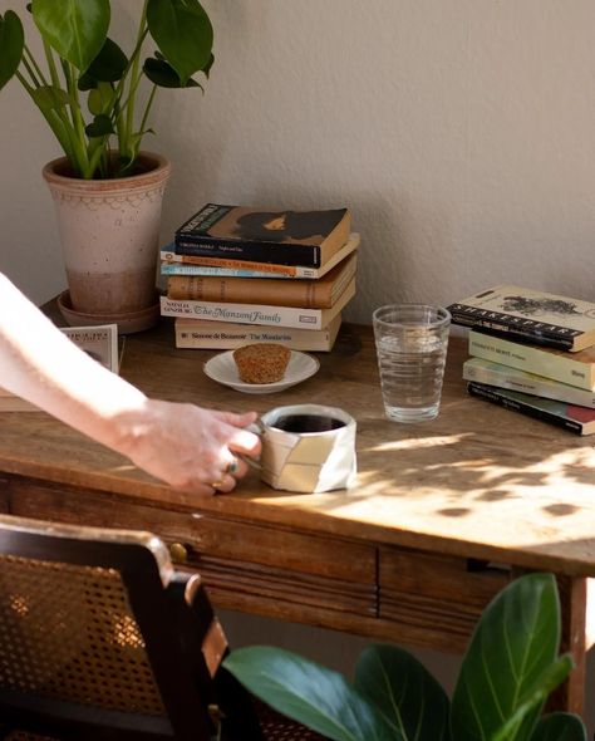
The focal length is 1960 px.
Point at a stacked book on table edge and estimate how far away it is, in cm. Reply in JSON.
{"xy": [259, 276], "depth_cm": 213.0}
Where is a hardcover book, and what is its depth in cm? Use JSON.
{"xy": [256, 313], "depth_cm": 214.7}
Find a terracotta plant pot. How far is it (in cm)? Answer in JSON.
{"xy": [111, 236], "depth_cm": 220.3}
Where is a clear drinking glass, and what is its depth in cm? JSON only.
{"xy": [411, 358], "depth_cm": 199.0}
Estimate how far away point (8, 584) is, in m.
1.683
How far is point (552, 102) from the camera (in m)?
2.104
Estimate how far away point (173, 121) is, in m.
2.317
